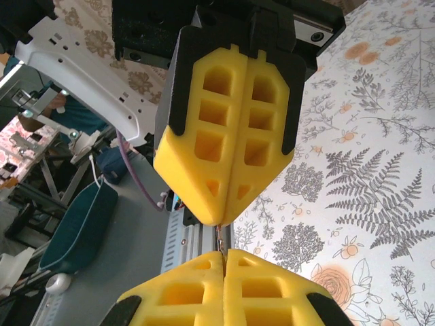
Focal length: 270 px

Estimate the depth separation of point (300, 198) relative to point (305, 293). 279 mm
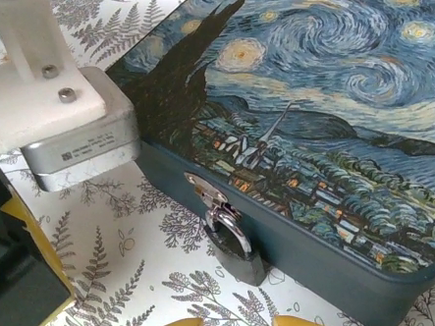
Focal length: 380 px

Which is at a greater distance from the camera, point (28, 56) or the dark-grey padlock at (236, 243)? the dark-grey padlock at (236, 243)
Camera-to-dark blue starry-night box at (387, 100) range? 145 mm
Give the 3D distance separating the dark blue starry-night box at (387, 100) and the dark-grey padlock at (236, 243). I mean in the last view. 87 mm
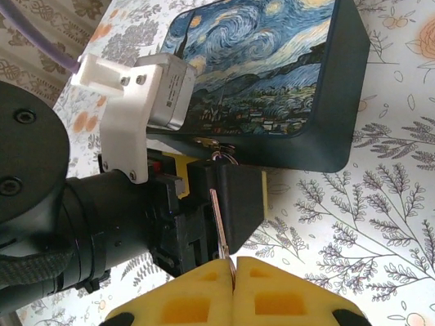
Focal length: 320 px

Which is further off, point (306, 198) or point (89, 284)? point (306, 198)
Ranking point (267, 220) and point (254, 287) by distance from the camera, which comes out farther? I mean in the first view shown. point (267, 220)
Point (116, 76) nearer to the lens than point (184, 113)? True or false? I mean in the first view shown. false
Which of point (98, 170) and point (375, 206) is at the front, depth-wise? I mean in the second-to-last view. point (375, 206)
